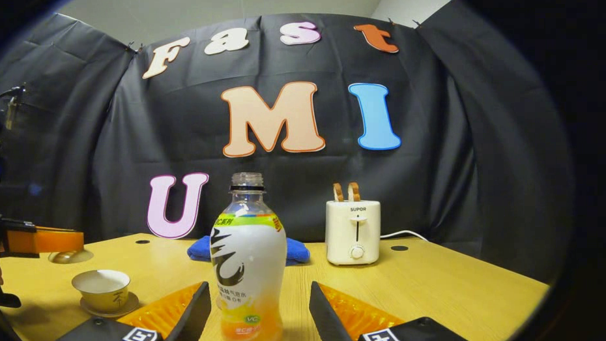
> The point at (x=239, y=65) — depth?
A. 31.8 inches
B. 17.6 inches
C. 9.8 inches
A
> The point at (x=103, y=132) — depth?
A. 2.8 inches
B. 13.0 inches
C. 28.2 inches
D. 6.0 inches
C
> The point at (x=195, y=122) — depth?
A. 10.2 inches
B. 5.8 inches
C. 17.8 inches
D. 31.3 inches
D
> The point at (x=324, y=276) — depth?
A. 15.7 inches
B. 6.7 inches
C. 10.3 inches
A
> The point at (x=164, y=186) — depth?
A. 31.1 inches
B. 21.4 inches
A
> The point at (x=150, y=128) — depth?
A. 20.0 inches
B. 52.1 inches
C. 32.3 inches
C
